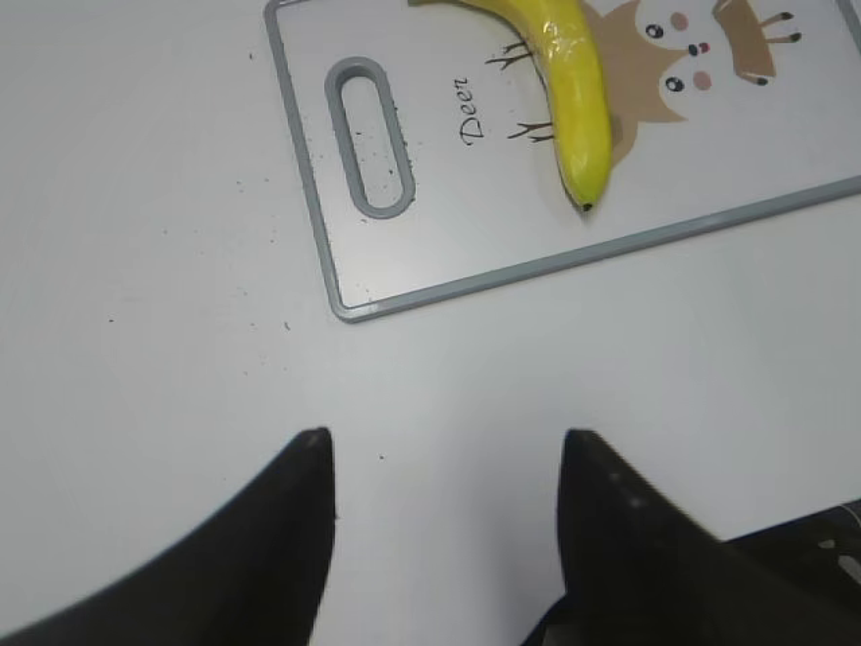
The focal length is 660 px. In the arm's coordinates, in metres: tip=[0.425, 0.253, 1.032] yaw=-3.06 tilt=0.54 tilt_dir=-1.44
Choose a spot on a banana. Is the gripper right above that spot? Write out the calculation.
Banana: at (552, 26)
Going straight down, the gripper lands at: (449, 438)
Offset right in the image ≈ 0.057 m
Offset up in the image ≈ 0.234 m
Image right, in the arm's axes = (cos(yaw), sin(yaw)) = (cos(-3.06), sin(-3.06)) = (-0.997, -0.082)
Image up, in the arm's axes = (-sin(yaw), cos(yaw)) = (0.082, -0.997)
Move = offset right * image right + offset up * image up = 0.057 * (-0.997, -0.082) + 0.234 * (0.082, -0.997) = (-0.038, -0.238) m
New position = tip + move = (0.425, 0.253) + (-0.038, -0.238) = (0.387, 0.015) m
Length of the move = sqrt((-0.038)^2 + (-0.238)^2) = 0.241 m
Lined up (within 0.02 m)? 0.241 >= 0.02, so no
